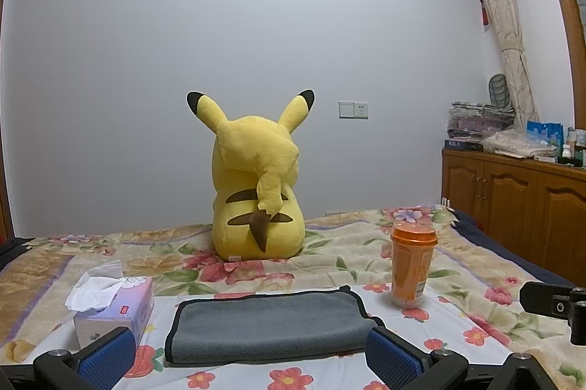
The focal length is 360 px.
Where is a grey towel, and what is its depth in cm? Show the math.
Location: (258, 327)
Edges: (167, 336), (370, 319)
Apparent span = √((370 - 167)² + (336 - 319)²) = 204 px
True span ≈ 28.8 cm
Depth = focal length × true span / apparent span = 360 × 28.8 / 204 = 50.8 cm
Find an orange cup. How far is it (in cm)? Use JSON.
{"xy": [413, 241], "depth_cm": 52.5}
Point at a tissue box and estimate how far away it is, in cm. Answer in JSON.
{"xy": [130, 308], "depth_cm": 47.4}
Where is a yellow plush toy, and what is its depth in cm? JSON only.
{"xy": [258, 217], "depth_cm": 80.2}
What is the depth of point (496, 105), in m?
1.701
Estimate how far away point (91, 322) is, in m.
0.448
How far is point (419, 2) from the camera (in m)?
1.590
